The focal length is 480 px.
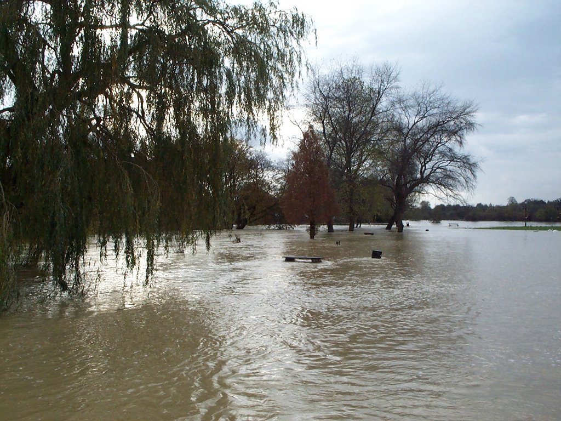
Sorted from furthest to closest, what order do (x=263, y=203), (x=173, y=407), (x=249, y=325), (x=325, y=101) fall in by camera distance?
1. (x=263, y=203)
2. (x=325, y=101)
3. (x=249, y=325)
4. (x=173, y=407)

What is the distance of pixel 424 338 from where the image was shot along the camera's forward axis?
6.78 metres

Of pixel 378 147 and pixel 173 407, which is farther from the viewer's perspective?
pixel 378 147

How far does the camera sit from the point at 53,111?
7945mm

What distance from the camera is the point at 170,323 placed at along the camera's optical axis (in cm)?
770

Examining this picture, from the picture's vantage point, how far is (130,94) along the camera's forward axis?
879 cm

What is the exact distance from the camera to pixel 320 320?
26.0ft

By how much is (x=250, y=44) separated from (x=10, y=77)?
180 inches

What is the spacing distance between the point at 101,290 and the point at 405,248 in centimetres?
1779

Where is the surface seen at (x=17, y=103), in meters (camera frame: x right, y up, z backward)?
(-4.19, 1.70, -7.71)

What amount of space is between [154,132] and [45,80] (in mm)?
1960

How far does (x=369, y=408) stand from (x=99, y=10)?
788 cm

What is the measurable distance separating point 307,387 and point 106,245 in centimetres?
556

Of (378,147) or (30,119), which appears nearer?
(30,119)

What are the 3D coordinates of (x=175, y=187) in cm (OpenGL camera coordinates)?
(-201, 43, -919)

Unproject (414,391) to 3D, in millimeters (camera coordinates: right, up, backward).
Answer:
(1330, -1785, -4773)

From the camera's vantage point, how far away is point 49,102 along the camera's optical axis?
26.1 ft

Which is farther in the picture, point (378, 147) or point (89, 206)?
point (378, 147)

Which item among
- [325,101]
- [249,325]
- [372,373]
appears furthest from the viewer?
[325,101]

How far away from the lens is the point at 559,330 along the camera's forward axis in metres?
7.23

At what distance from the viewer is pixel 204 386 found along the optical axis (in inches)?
195

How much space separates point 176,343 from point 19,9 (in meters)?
6.14

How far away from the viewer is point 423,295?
10.2 m
